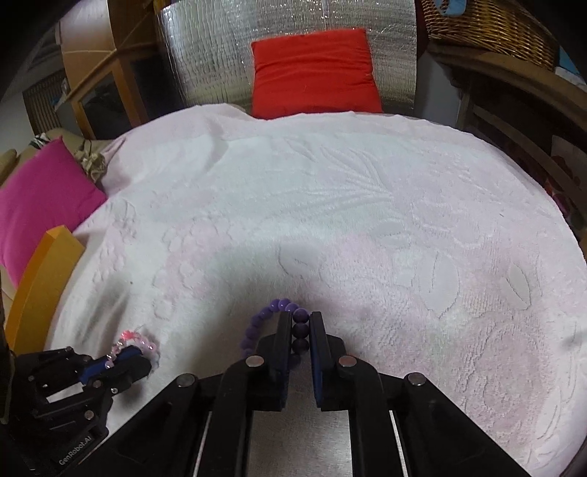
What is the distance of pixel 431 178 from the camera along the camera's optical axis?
0.238 m

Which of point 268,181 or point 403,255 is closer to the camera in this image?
point 403,255

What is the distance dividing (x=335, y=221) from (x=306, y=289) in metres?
0.073

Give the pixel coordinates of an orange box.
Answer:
[40,286]

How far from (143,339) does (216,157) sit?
323 mm

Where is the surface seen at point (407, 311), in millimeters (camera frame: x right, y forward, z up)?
(79, 144, -38)

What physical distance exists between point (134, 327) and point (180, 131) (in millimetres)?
466

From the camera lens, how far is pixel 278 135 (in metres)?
0.378

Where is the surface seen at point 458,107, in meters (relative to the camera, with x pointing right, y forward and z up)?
(0.696, 0.617, 0.653)

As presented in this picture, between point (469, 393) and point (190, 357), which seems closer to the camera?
point (469, 393)

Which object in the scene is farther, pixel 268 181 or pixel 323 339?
pixel 268 181

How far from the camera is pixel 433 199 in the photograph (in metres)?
0.213

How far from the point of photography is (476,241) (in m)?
0.172

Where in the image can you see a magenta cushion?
(40, 198)

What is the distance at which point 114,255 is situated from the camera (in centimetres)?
23.8

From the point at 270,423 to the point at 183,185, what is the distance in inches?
13.12

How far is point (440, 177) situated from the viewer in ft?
0.786

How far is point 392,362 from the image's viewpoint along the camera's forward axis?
12.5 cm

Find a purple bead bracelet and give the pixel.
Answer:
(256, 326)

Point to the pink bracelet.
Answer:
[135,341]

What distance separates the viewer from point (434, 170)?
25.1 centimetres
